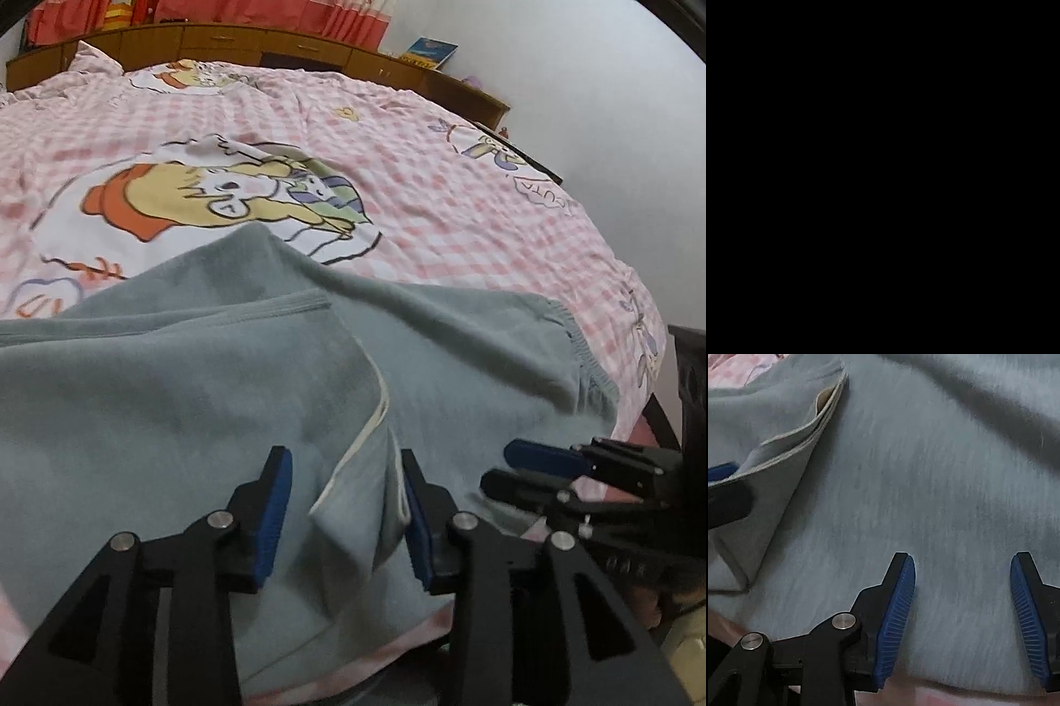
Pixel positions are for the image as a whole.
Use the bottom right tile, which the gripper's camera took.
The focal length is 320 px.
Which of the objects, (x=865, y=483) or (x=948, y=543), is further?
(x=865, y=483)

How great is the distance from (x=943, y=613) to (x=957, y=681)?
3.0cm

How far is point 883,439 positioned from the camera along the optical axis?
16.4cm

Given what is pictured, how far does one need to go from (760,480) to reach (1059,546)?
13.8 centimetres

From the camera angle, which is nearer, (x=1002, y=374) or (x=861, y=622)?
(x=861, y=622)

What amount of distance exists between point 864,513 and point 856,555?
2.2 centimetres

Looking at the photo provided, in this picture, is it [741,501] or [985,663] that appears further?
[741,501]

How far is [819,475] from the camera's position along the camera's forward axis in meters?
0.179

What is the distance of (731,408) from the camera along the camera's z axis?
0.208 meters

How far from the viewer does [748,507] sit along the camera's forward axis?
146mm

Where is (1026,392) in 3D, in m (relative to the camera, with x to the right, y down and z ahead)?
(0.060, -0.060, 0.117)

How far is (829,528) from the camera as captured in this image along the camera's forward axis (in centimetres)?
16.8

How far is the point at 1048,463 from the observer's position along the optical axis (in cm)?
11.3

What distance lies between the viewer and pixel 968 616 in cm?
12.2

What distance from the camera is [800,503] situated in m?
0.180

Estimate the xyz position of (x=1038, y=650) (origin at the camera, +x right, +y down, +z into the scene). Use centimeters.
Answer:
(3.9, 3.4, 7.4)

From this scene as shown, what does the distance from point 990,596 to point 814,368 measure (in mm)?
188

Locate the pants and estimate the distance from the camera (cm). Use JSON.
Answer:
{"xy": [1016, 465], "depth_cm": 12.3}
